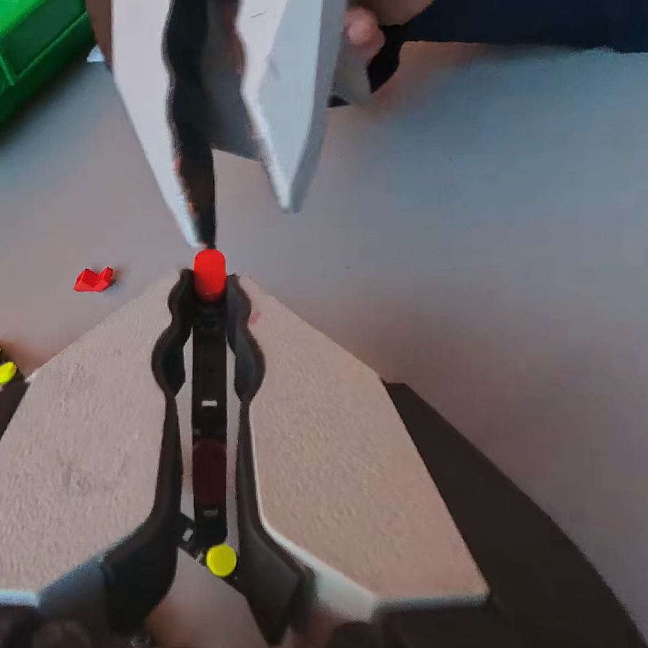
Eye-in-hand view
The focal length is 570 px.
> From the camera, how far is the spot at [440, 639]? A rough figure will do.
Its depth is about 6 centimetres.
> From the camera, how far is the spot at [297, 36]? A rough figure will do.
Its depth is about 13 centimetres.
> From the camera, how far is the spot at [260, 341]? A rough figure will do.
Its depth is about 10 centimetres.
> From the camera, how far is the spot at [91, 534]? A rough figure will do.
Its depth is about 7 centimetres.
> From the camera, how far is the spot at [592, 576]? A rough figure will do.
Its depth is about 7 centimetres.
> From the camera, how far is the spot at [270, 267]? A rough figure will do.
Its depth is about 24 centimetres.
